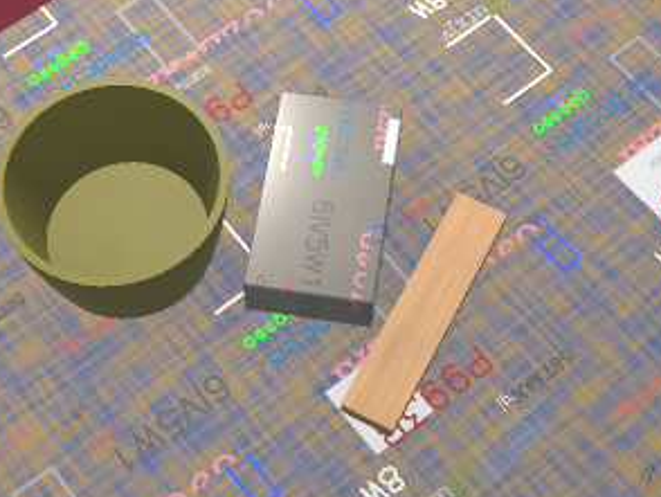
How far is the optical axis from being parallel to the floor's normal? 25 degrees.
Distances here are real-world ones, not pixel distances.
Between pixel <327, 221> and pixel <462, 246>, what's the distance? 6.6 cm.
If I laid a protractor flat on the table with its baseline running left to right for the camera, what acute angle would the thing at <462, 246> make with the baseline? 62 degrees.
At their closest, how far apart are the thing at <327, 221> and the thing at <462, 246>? 0.6 cm.
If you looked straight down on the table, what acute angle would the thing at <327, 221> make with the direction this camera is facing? 9 degrees.
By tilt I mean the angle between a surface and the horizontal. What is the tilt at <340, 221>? 0 degrees.
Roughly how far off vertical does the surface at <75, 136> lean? 10 degrees.
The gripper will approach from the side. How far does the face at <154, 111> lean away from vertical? 8 degrees.
